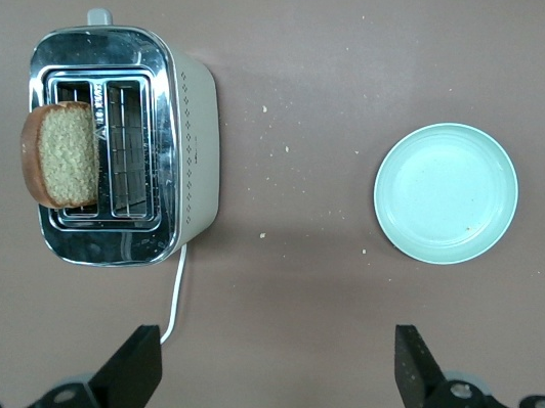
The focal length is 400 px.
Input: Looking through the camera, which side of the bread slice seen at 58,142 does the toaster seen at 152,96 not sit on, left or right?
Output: left
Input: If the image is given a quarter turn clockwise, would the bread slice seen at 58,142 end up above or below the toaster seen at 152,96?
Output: above
